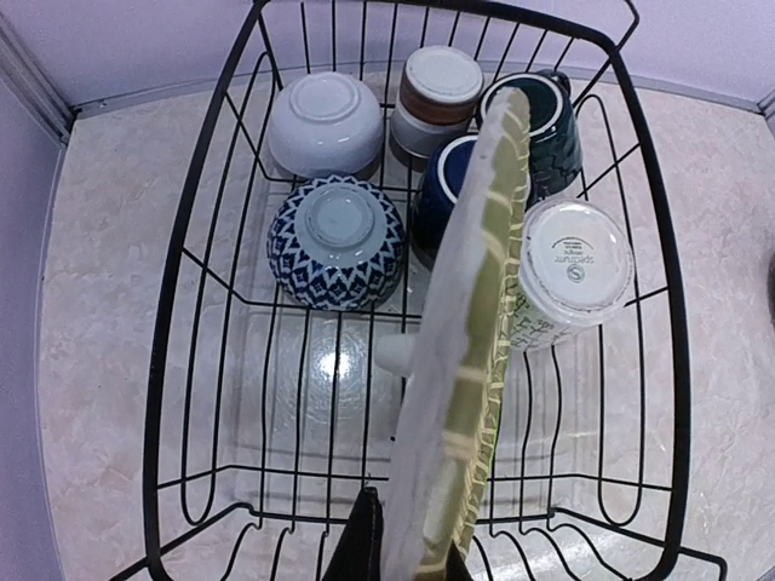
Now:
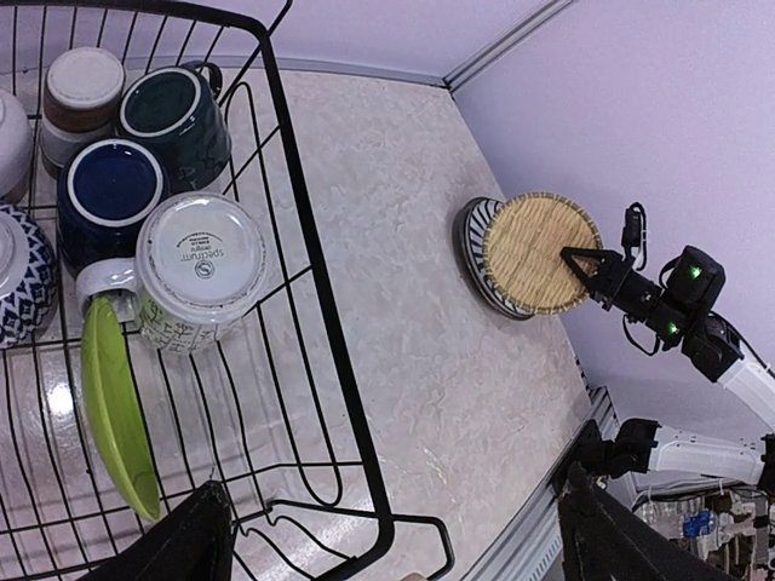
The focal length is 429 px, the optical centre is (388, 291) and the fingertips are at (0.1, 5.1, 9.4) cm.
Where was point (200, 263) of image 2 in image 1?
[572, 266]
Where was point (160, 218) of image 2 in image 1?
[539, 217]
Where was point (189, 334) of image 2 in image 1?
[544, 332]
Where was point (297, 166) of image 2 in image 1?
[659, 187]
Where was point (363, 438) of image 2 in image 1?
[682, 466]
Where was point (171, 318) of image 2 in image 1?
[535, 314]
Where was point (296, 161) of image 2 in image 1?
[658, 182]
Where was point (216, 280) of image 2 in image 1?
[585, 285]
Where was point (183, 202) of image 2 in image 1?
[560, 206]
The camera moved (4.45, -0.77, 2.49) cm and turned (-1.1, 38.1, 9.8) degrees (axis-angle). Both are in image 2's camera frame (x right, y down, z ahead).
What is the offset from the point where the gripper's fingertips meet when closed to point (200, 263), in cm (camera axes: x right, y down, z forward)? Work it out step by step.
Match in image 1: (572, 266)
Lens distortion: too large to triangulate
Depth by eye: about 23.6 cm
Right of the camera: about -11.1 cm
Down from the camera: about -1.7 cm
From the fingertips = (right, down, depth) - fingertips = (-11.1, -1.7, 23.6) - (0.1, 5.1, 9.4) = (-11.2, -6.8, 14.2) cm
Between the fingers? no
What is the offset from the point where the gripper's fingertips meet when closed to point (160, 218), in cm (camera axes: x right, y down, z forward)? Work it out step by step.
Match in image 1: (539, 217)
Lens distortion: too large to triangulate
Depth by eye: about 22.3 cm
Right of the camera: about -13.3 cm
Down from the camera: about -4.3 cm
From the fingertips = (right, down, depth) - fingertips = (-13.3, -4.3, 22.3) - (0.1, 5.1, 9.4) = (-13.4, -9.4, 12.9) cm
Between the fingers? no
